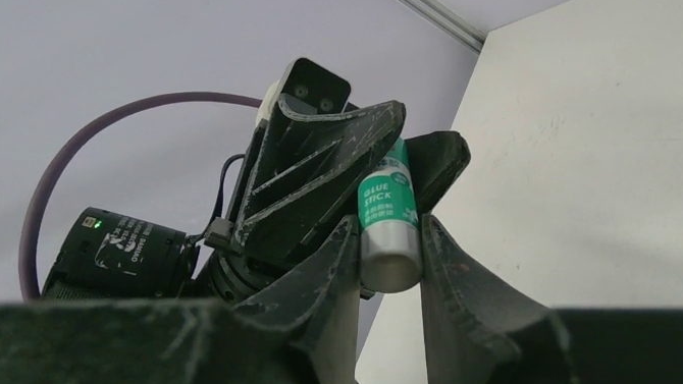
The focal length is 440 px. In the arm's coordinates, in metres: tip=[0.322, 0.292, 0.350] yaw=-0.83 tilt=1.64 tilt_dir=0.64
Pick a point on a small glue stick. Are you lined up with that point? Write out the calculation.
Small glue stick: pixel (388, 208)
Spot straight below the gripper: right of the picture
Offset right in the picture ≈ 0.008 m (measured parallel to the ground, though from here the point appears left of the landing spot)
Offset up in the picture ≈ -0.002 m
Picture right, in the arm's axes = (cos(yaw), sin(yaw)) = (cos(-0.83), sin(-0.83)) = (0.675, -0.738)
Picture up, in the arm's axes = (-sin(yaw), cos(yaw)) = (0.738, 0.675)
Move = offset right * picture right + offset up * picture up = 0.008 * (0.675, -0.738) + (-0.002) * (0.738, 0.675) = (0.004, -0.007) m
New position = tip + move = (0.322, 0.292) + (0.004, -0.007) = (0.326, 0.285) m
Length of the move = sqrt(0.004^2 + (-0.007)^2) = 0.008 m
Lined up (within 0.02 m)? 0.008 < 0.02, so yes
